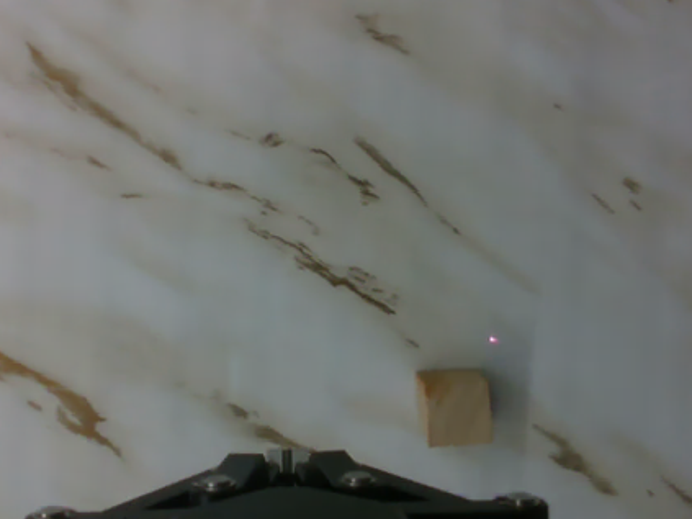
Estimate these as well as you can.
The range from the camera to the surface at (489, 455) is 13.2 in.
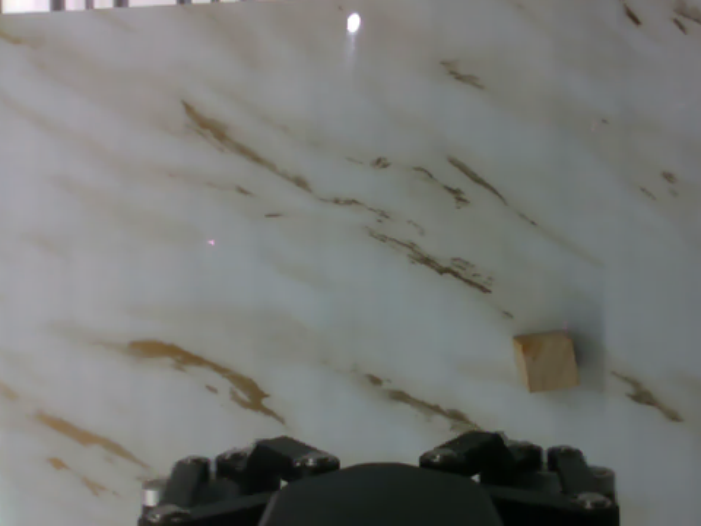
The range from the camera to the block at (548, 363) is 15.4 in.
